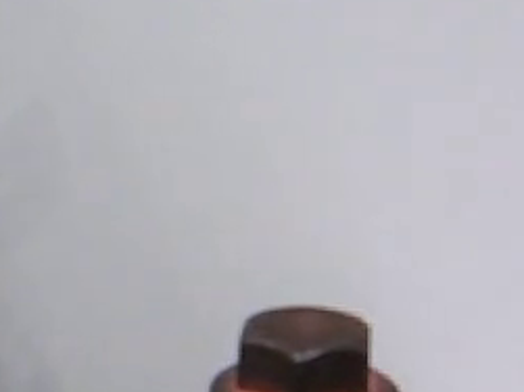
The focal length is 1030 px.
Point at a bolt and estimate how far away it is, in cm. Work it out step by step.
Pixel: (303, 355)
Endpoints: (241, 357), (368, 357)
Apparent size = 368 − 241 = 127 px
Actual size ≈ 1.3 cm
Distance = focal length × actual size / apparent size = 1030 × 1.3 / 127 = 10.5 cm
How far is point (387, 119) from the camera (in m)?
0.88
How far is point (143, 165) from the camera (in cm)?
111.8
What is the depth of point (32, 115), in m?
1.25
